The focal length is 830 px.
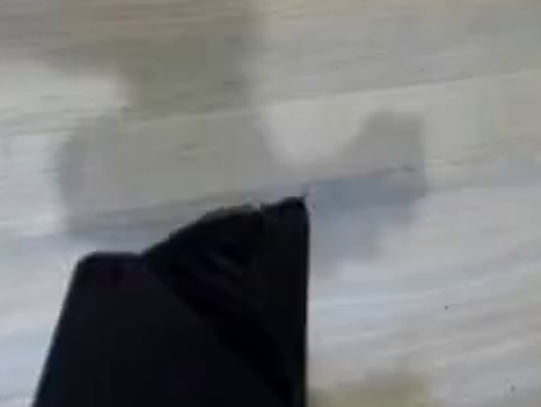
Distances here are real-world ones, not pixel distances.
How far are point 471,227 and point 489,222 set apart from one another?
0.01m

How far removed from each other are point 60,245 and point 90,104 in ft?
0.25

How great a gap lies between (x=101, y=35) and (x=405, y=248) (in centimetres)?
20.9

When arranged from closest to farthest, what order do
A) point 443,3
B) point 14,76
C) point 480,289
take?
point 14,76 → point 443,3 → point 480,289

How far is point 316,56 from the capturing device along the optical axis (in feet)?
1.50

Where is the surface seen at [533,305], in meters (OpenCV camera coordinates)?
(0.162, 0.062, 0.510)

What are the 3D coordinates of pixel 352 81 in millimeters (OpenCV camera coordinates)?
(47, -69, 465)

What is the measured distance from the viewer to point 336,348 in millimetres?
487

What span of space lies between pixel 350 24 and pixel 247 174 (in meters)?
0.10

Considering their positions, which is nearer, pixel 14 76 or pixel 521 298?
pixel 14 76

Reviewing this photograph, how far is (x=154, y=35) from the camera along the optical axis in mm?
439

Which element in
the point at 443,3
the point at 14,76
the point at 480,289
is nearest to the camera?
the point at 14,76

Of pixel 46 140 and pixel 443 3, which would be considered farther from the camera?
pixel 443 3

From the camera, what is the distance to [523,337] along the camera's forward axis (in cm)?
51.2

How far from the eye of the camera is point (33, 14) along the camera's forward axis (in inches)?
16.77

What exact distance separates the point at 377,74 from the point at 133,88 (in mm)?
137

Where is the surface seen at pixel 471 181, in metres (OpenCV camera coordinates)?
(0.120, -0.013, 0.490)

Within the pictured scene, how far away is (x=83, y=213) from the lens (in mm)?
446

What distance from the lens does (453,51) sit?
475mm

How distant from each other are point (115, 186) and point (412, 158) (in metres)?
0.17

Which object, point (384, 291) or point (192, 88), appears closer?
point (192, 88)

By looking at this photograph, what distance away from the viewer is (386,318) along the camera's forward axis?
0.49 meters

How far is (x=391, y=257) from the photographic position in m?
0.49
